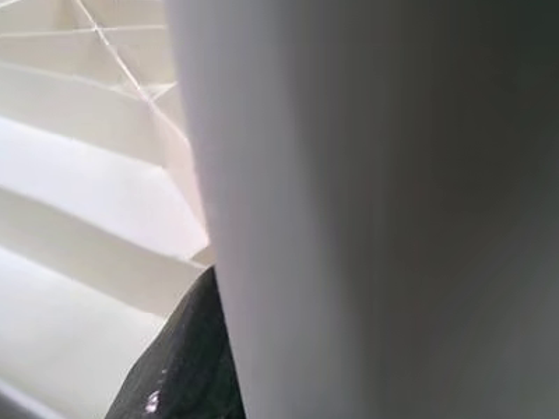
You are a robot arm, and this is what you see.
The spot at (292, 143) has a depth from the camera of 5 cm.
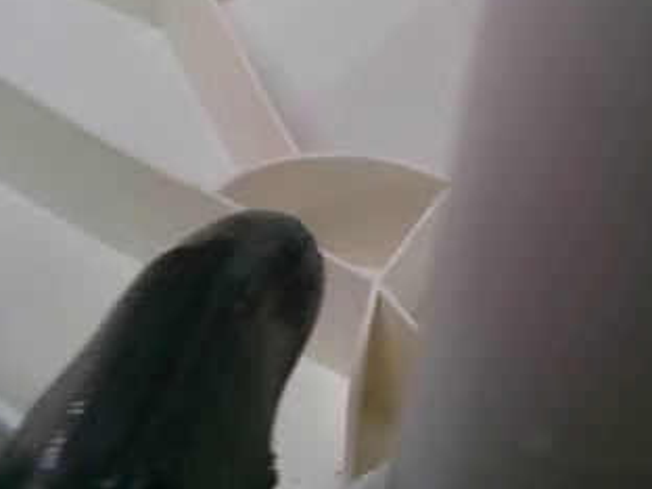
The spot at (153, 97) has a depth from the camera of 20 cm.
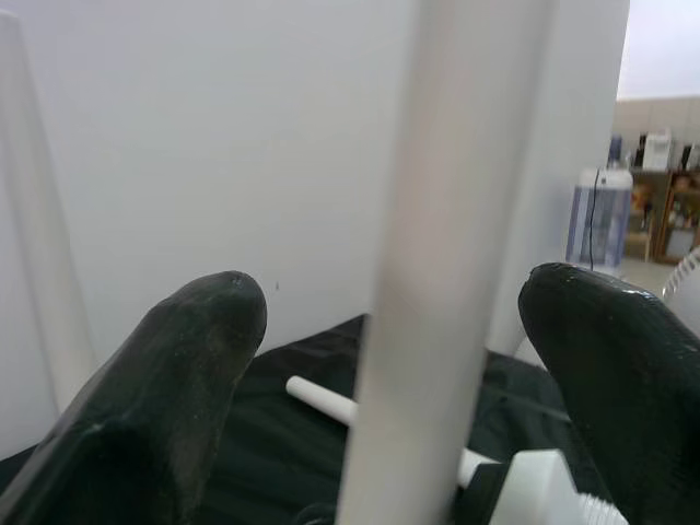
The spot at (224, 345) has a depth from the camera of 8 cm.
